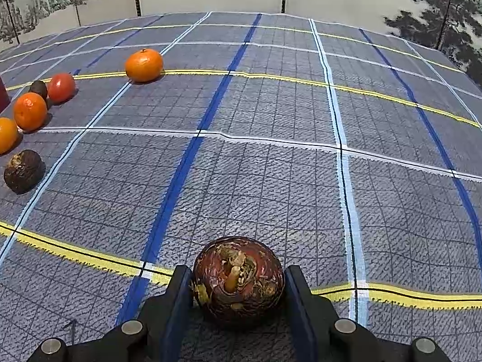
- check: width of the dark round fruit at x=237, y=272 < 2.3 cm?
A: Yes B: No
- B: No
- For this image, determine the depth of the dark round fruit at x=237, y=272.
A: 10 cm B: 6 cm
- A: 10 cm
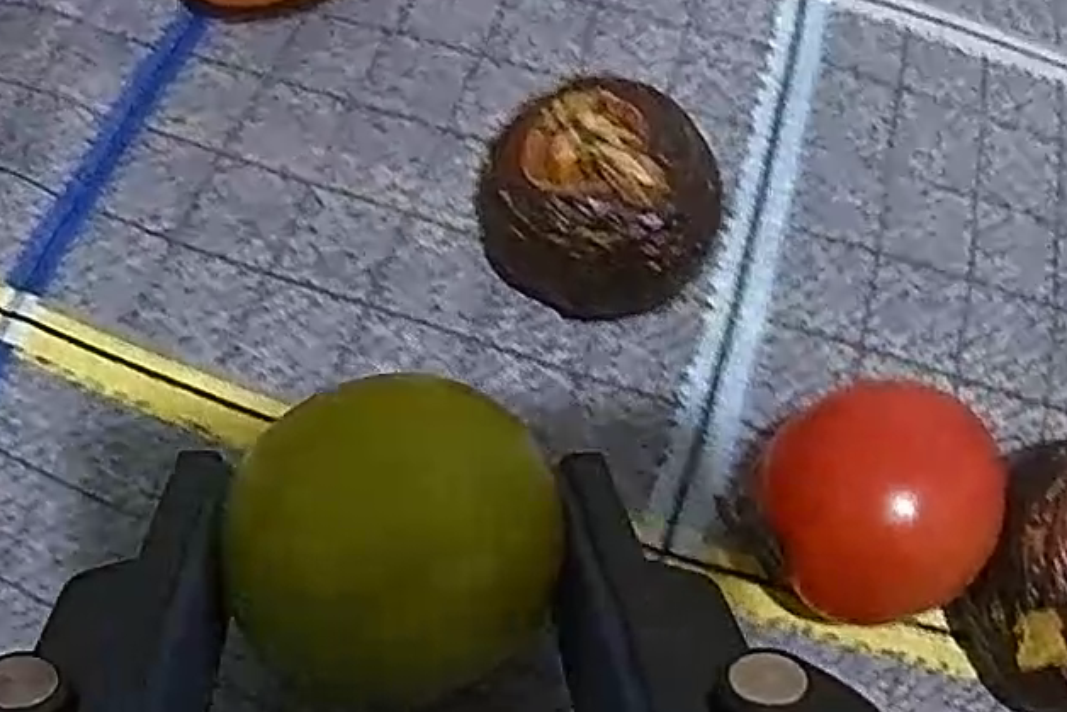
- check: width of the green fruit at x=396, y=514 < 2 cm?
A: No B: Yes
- A: No
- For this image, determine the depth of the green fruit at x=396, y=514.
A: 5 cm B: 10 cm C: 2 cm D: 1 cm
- B: 10 cm
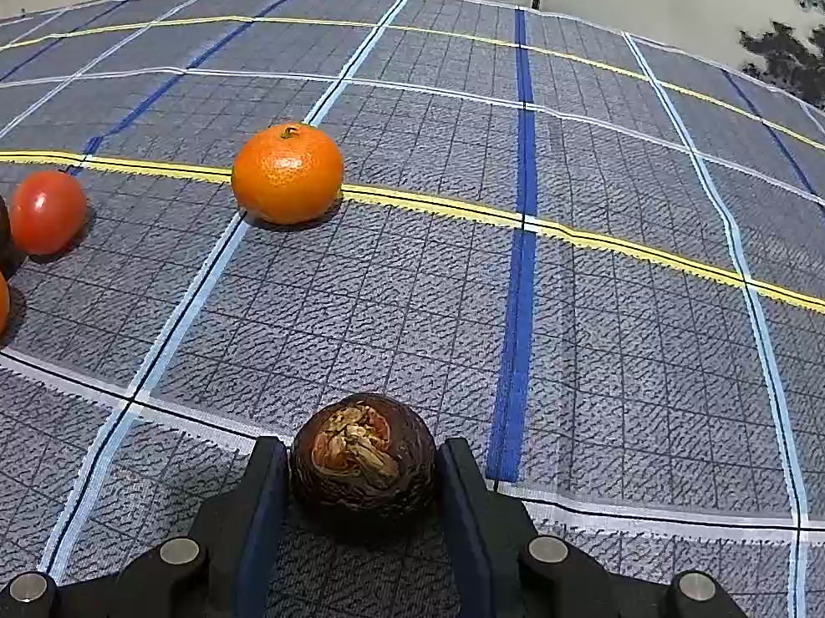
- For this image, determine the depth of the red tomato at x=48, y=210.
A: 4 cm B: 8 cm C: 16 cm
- C: 16 cm
